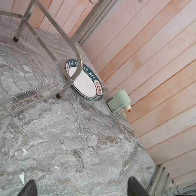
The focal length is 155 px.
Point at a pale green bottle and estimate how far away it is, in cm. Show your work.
Pixel: (120, 102)
Edge pixels: (112, 112), (129, 98)
Span in the image = √((129 - 112)² + (112 - 98)²) = 22 px
Physical span ≈ 9.1 cm
Depth = focal length · physical span / span in the image = 155 · 9.1 / 22 = 64.1 cm
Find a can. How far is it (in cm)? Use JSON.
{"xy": [195, 186], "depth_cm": 52.7}
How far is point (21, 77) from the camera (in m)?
0.440
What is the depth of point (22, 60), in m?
0.481
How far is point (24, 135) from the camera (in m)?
0.349
